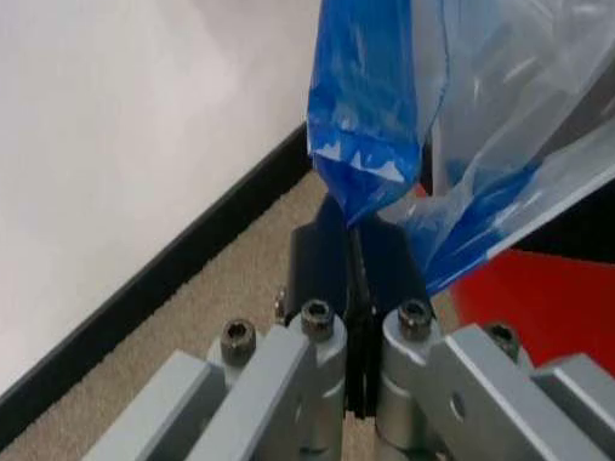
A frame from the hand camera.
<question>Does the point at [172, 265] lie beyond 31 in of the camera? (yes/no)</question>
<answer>no</answer>
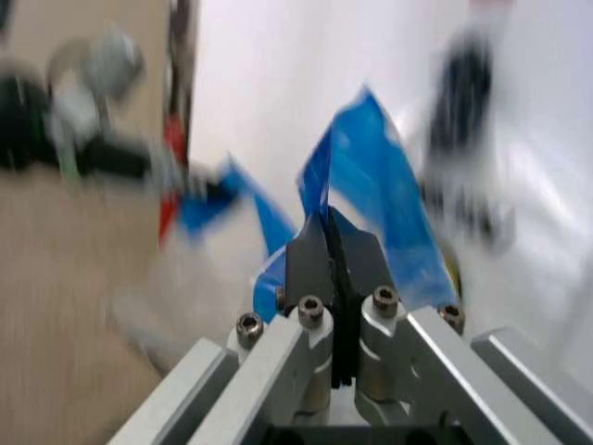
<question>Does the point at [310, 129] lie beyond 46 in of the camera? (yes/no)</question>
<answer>no</answer>
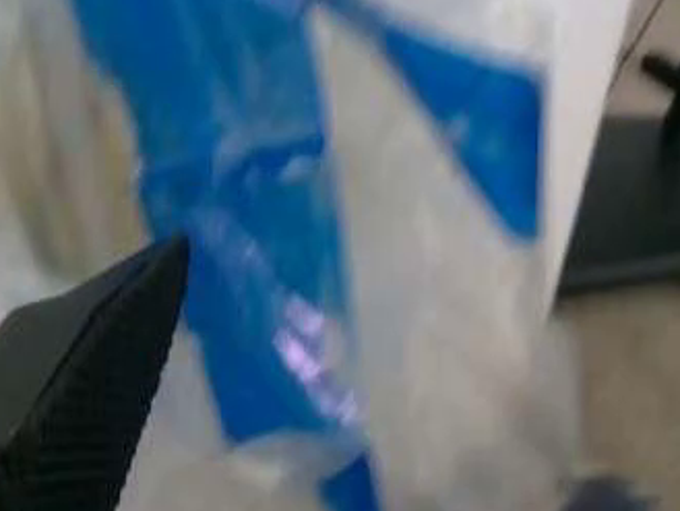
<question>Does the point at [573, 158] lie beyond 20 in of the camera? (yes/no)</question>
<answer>yes</answer>
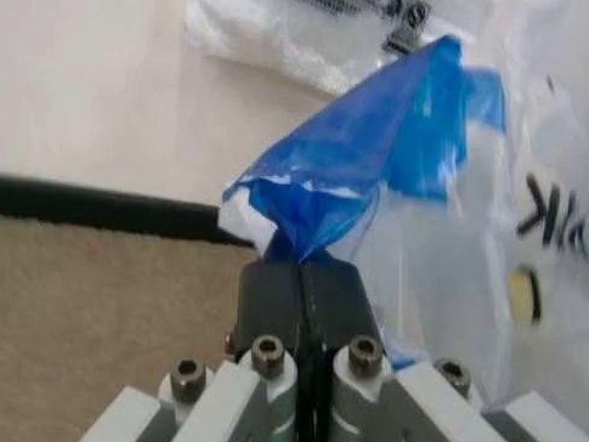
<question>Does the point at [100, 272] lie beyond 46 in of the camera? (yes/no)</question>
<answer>no</answer>
